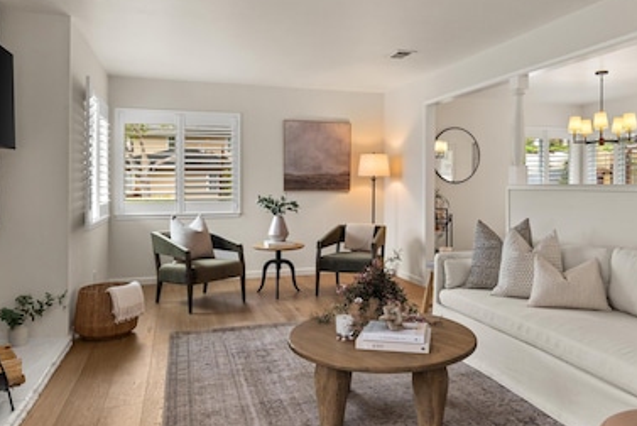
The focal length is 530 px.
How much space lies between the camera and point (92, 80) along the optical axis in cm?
516

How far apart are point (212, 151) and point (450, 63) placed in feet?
10.1

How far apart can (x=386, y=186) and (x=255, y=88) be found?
2.20 meters

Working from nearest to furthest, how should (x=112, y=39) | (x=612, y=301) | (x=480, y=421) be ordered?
(x=480, y=421)
(x=612, y=301)
(x=112, y=39)

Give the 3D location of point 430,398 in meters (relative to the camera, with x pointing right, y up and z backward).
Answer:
(0.54, -0.89, -2.49)

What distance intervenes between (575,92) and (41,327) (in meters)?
6.89

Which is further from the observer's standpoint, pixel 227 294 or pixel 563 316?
pixel 227 294

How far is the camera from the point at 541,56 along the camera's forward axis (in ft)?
13.9

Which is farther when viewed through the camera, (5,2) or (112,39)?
(112,39)

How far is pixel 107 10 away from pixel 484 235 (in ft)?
10.9

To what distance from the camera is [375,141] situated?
7.39 metres

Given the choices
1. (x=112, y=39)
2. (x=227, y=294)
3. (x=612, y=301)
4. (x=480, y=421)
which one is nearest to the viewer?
(x=480, y=421)

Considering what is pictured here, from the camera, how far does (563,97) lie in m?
7.54

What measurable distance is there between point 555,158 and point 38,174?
24.2 feet

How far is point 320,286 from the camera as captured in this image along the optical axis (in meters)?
6.21

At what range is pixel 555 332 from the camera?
2787mm

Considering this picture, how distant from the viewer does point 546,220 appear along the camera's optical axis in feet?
14.0

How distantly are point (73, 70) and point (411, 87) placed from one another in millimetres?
3928

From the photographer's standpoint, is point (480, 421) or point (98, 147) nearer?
point (480, 421)

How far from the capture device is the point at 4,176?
3.96 meters

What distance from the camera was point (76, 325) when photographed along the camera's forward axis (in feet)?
13.7

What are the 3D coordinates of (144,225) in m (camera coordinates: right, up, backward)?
(-2.11, -0.16, -6.49)

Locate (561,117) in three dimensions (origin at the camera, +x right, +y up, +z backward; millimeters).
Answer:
(3883, 1514, -8298)
